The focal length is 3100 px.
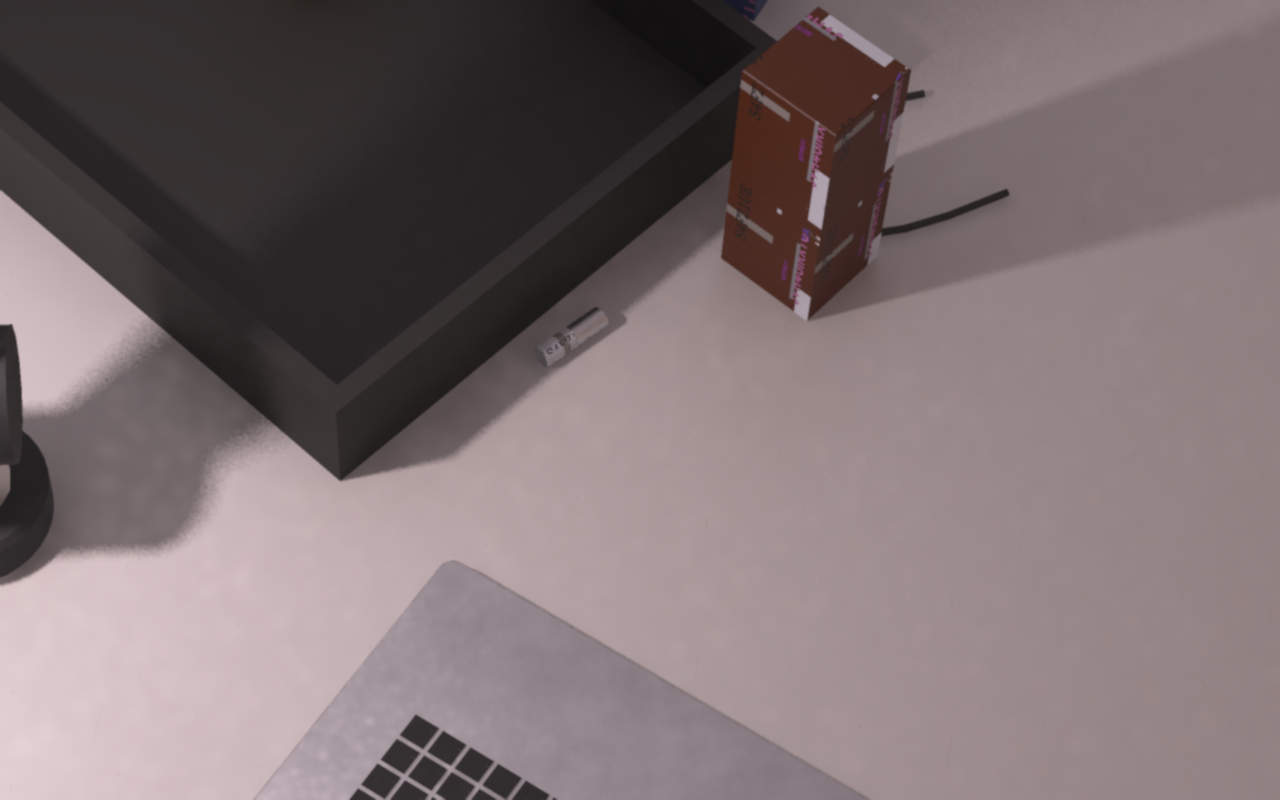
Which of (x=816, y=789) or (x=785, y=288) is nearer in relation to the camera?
(x=816, y=789)

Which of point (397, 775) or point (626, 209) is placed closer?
point (397, 775)

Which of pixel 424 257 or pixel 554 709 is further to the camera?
pixel 424 257

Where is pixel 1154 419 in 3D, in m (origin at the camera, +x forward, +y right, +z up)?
(1.936, 0.322, -0.012)

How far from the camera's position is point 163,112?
2.032 meters

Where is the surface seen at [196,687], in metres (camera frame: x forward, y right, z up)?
(1.798, -0.257, -0.167)

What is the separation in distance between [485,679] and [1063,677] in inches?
13.44

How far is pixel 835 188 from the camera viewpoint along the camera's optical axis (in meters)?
1.862

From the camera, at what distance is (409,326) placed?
1.945 metres

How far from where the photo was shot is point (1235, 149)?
206.2 centimetres

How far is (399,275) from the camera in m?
1.967

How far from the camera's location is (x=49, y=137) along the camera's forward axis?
201.6 centimetres

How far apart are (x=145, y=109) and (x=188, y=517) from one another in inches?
12.47

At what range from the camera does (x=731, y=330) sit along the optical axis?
6.427ft

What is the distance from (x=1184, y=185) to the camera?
6.700ft

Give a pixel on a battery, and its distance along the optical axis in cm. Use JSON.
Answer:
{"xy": [571, 337], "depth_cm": 193.4}

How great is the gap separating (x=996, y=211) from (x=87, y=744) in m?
0.683

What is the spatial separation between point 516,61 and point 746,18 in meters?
0.166
